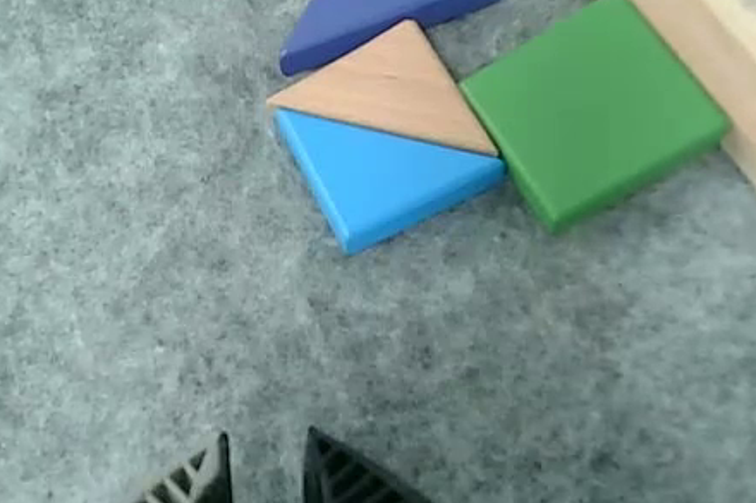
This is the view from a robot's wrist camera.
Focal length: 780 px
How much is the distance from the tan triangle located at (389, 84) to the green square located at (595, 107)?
1.5 in
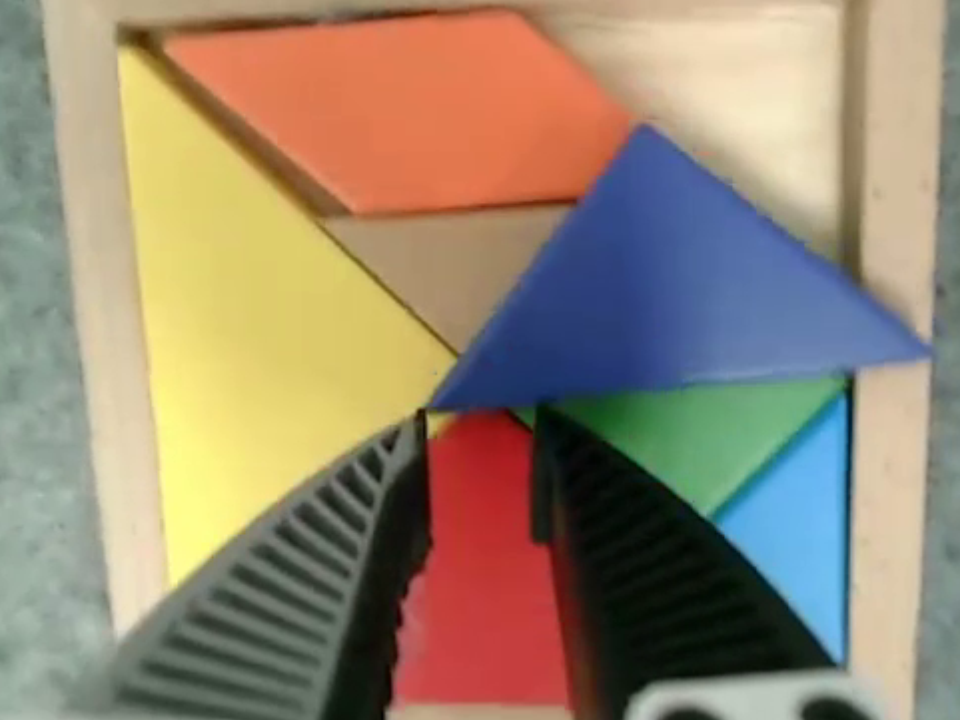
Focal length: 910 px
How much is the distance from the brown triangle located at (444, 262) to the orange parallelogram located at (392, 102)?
0.9 in
